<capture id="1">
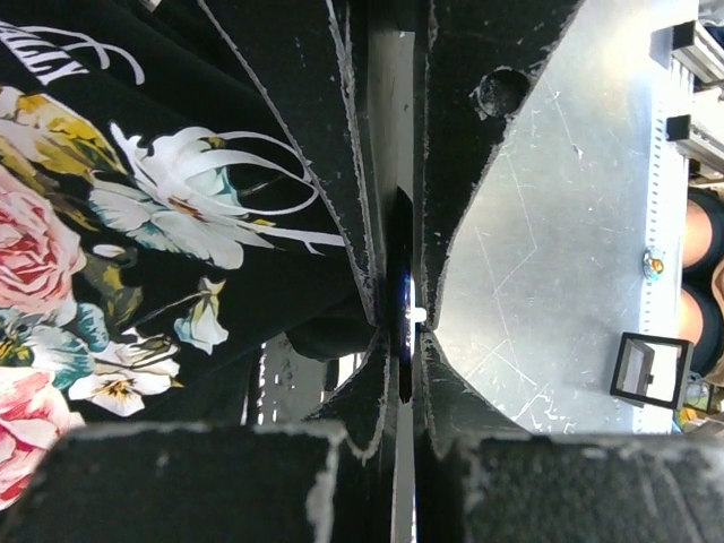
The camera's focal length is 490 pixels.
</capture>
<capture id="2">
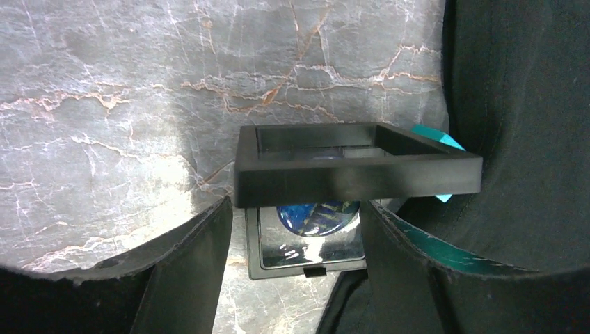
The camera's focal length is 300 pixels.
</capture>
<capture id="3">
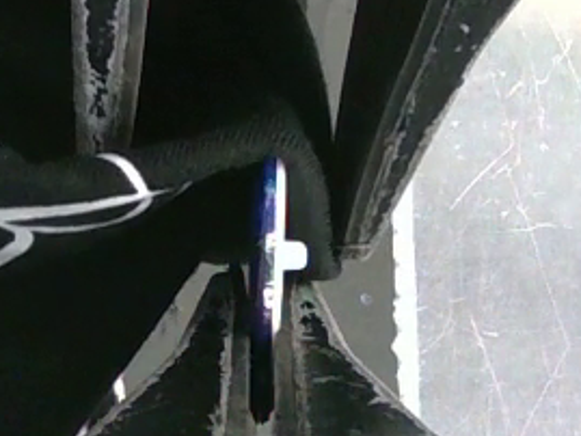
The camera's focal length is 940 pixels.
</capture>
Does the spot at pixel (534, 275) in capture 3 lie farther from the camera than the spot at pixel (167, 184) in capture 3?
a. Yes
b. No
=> a.
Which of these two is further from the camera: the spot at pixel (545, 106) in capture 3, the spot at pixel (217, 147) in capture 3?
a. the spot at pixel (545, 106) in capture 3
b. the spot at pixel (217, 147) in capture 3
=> a.
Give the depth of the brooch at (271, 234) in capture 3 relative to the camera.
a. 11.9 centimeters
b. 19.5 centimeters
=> a.
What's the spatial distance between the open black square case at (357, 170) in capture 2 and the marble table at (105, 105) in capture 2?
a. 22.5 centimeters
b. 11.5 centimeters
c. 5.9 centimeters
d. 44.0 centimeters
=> b.
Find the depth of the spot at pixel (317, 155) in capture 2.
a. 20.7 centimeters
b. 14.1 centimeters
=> b.
